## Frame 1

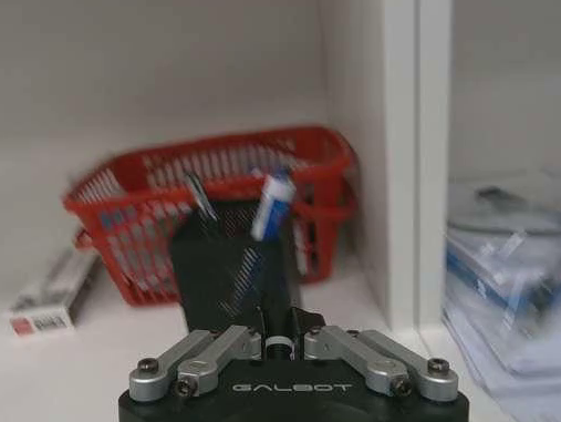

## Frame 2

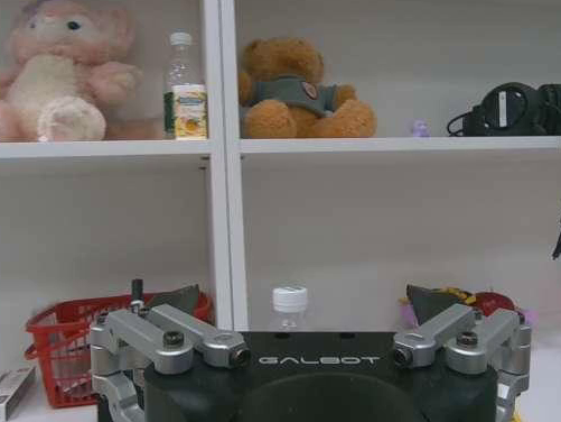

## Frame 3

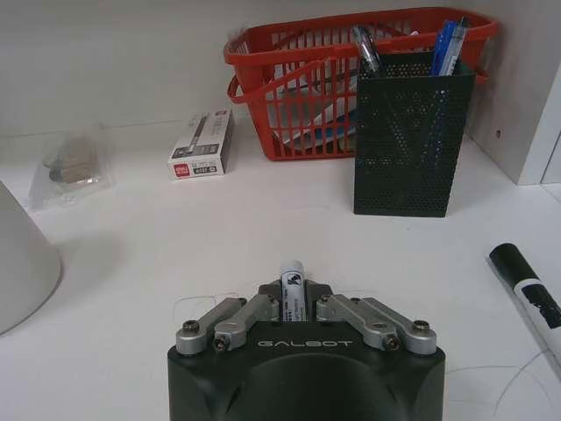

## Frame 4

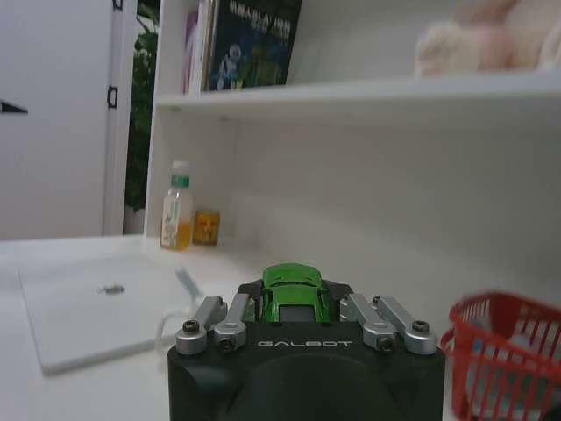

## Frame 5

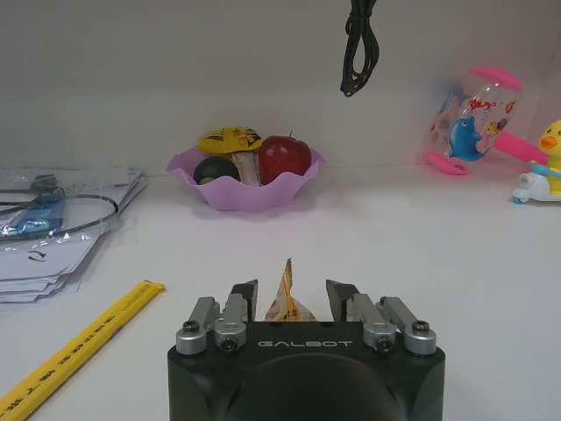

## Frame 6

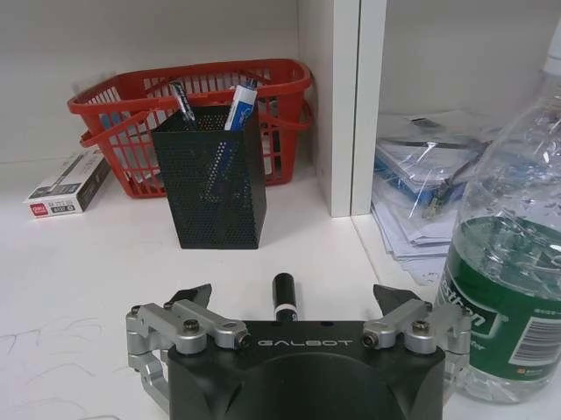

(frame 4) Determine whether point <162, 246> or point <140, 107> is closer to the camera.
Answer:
That's point <162, 246>.
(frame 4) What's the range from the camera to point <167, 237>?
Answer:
The depth is 78.8 cm.
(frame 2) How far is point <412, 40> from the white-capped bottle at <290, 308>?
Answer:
Around 69.4 cm, point to point.
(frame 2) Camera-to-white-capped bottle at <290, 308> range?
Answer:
It's roughly 40.5 cm from the lens.
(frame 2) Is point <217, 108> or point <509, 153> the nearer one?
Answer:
Point <217, 108> is the nearer one.
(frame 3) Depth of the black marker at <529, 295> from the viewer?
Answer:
It's 19.0 cm away.
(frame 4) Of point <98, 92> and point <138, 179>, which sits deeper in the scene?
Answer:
It's point <138, 179>.
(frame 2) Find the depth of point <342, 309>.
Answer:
It's about 85.1 cm away.
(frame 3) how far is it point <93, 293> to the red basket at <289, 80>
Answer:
It's about 23.2 cm.
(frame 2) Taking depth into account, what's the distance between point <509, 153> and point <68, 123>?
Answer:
Close to 66.4 cm.
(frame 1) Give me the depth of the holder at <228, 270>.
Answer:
It's about 26.0 cm away.
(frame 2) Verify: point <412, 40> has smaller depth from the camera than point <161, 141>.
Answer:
no
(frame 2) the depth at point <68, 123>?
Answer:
Maybe 53.7 cm.
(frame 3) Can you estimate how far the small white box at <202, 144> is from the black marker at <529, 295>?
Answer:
roughly 32.0 cm
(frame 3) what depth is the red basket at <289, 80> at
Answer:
Close to 30.0 cm.
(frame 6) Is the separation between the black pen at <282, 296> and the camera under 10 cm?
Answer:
no
